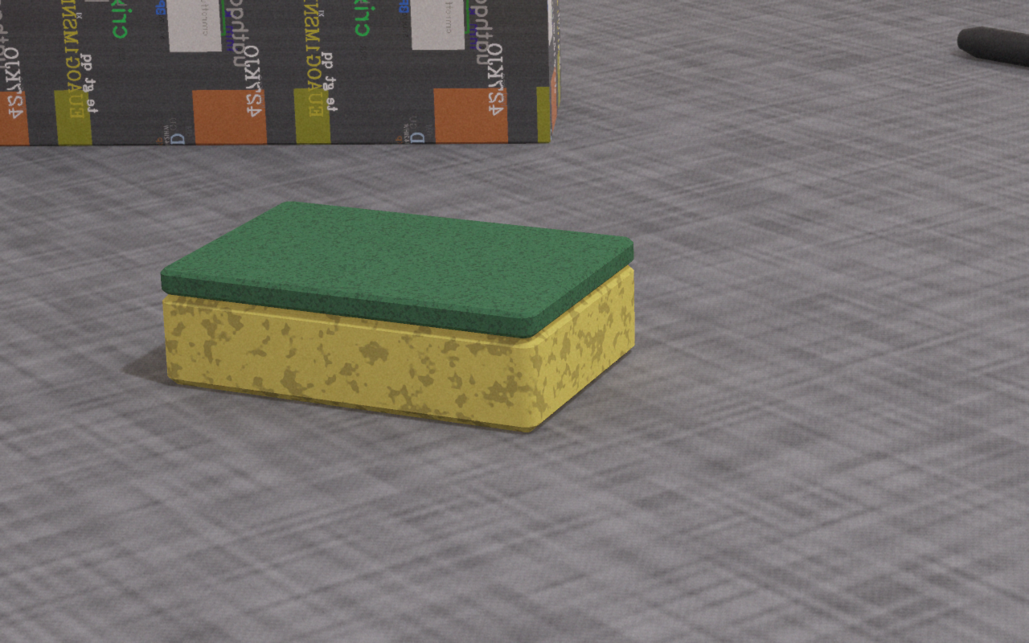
In this picture, how far from the camera is the sponge at (401, 313) (millimeters)? Format: JSON
=> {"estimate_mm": 629}
Pick the farther one: the point at (584, 224) or the point at (445, 410). Format: JSON
=> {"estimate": "point at (584, 224)"}
Is distance camera to the point at (277, 178) smaller than 1400mm? Format: JSON
=> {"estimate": true}
